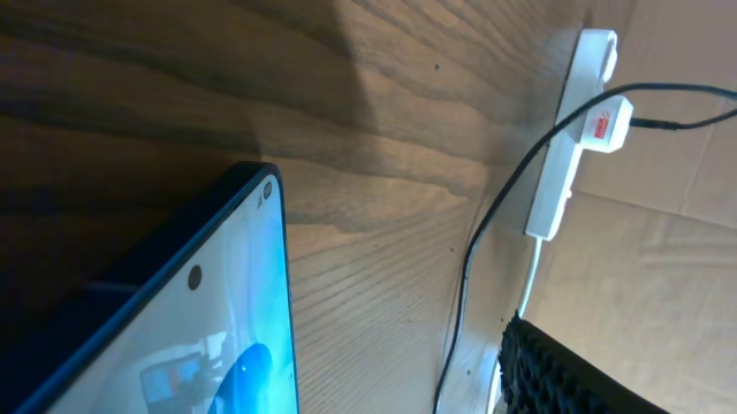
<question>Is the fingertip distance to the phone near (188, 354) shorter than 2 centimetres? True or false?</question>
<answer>false</answer>
